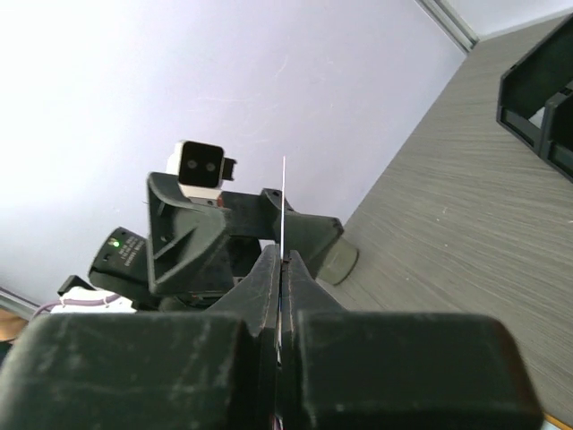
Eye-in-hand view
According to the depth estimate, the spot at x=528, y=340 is 327 mm from the camera.
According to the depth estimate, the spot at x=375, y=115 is 784 mm from the camera.
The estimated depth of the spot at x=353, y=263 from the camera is 634 mm.
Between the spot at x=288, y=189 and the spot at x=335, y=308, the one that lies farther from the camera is the spot at x=288, y=189.
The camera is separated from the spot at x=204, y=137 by 724 mm.
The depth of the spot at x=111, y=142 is 689 mm.
